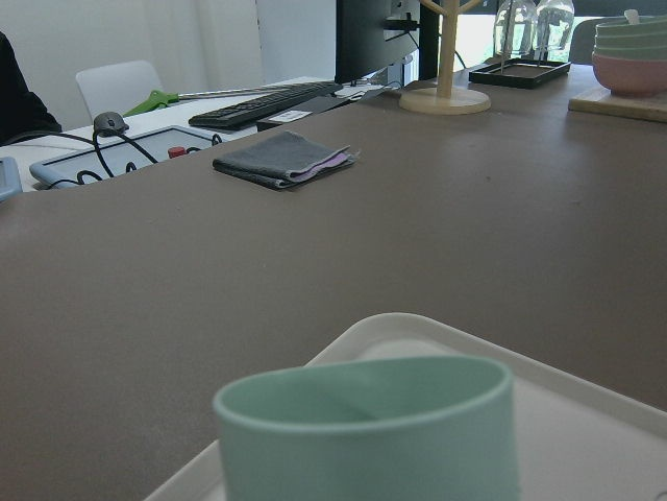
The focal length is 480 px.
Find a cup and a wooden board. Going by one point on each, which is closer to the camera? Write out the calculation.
Cup: pixel (394, 428), depth ≈ 14.8 cm
Wooden board: pixel (596, 99), depth ≈ 72.2 cm
Comparison: 14.8 < 72.2
Closer: cup
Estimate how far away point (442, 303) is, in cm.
32.0
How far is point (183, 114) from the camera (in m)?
1.197
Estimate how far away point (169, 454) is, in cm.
22.5
